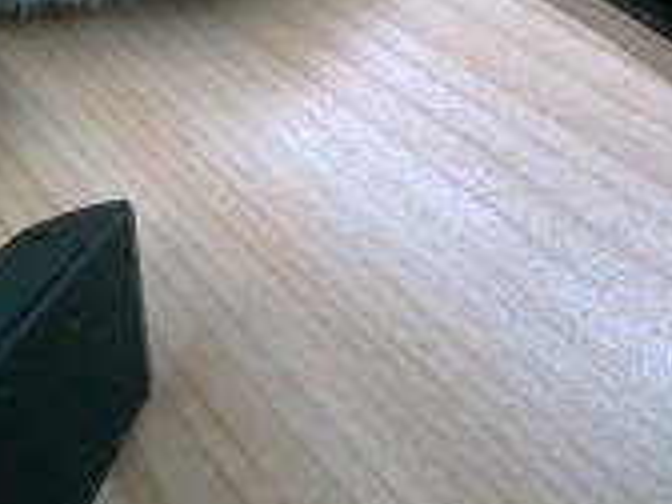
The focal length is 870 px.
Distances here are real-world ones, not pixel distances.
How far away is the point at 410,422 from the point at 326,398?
1.0cm

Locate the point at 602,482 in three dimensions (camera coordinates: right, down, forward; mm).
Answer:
(30, 26, 97)

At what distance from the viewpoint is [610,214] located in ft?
0.360

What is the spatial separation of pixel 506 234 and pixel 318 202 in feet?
0.081

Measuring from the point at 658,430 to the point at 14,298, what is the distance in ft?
0.229

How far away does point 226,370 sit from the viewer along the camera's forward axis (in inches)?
4.18

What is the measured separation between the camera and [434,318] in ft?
0.349

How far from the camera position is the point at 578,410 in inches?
3.95

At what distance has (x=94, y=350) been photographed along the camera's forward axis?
0.254 ft

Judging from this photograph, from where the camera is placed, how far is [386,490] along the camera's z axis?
0.099 metres

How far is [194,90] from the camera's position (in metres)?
0.123

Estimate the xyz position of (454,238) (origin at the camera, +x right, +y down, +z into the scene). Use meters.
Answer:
(0.015, -0.002, 0.111)

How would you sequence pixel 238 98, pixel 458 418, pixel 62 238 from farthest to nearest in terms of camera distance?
1. pixel 238 98
2. pixel 458 418
3. pixel 62 238

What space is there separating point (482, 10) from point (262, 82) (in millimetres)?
34

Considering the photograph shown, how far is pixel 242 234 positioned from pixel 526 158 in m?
0.039

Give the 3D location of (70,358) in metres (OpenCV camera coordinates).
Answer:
(-0.021, 0.008, 0.074)

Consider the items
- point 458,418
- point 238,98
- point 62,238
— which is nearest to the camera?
point 62,238

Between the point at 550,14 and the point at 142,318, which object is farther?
the point at 550,14

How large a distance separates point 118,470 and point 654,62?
88 millimetres

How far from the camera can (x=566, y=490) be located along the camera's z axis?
0.317 ft

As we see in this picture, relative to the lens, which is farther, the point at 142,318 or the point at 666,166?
the point at 666,166

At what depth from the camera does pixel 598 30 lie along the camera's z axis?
122 millimetres

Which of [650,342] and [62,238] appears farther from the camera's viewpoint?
[650,342]
